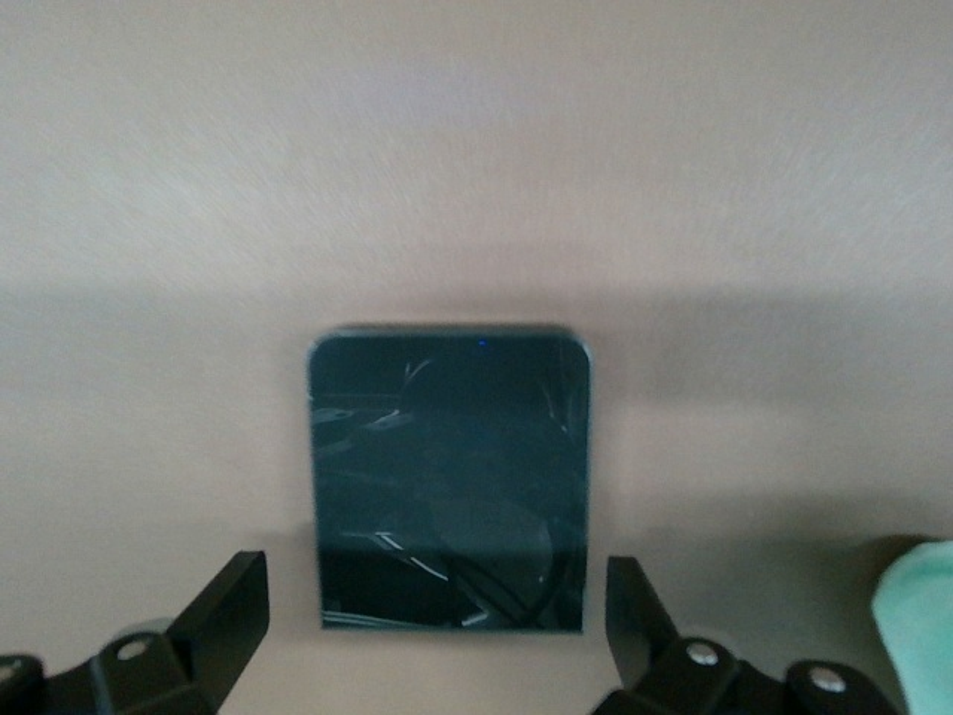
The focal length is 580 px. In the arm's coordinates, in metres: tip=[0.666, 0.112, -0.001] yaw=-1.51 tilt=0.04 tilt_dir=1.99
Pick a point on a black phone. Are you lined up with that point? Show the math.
Black phone: pixel (448, 477)
Spot straight below the gripper: (442, 569)
Offset right in the picture: about 0.003 m
Offset up in the picture: about 0.029 m
Picture right, in the arm's axes = (cos(yaw), sin(yaw)) = (cos(-1.51), sin(-1.51)) = (0.061, -0.998)
Picture up, in the arm's axes = (-sin(yaw), cos(yaw)) = (0.998, 0.061)
Move = offset right * picture right + offset up * picture up = 0.003 * (0.061, -0.998) + 0.029 * (0.998, 0.061) = (0.029, -0.001) m
New position = tip + move = (0.666, 0.112) + (0.029, -0.001) = (0.695, 0.111) m
Distance to move = sqrt(0.029^2 + (-0.001)^2) = 0.029 m
Lined up (within 0.02 m)? 0.029 >= 0.02, so no
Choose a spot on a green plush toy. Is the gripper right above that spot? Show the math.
Green plush toy: pixel (918, 611)
Spot straight below the gripper: (442, 569)
Offset right in the picture: about 0.127 m
Offset up in the picture: about -0.007 m
Picture right, in the arm's axes = (cos(yaw), sin(yaw)) = (cos(-1.51), sin(-1.51)) = (0.061, -0.998)
Picture up, in the arm's axes = (-sin(yaw), cos(yaw)) = (0.998, 0.061)
Move = offset right * picture right + offset up * picture up = 0.127 * (0.061, -0.998) + (-0.007) * (0.998, 0.061) = (0.001, -0.127) m
New position = tip + move = (0.666, 0.112) + (0.001, -0.127) = (0.667, -0.015) m
Distance to move = sqrt(0.001^2 + (-0.127)^2) = 0.127 m
Lined up (within 0.02 m)? 0.127 >= 0.02, so no
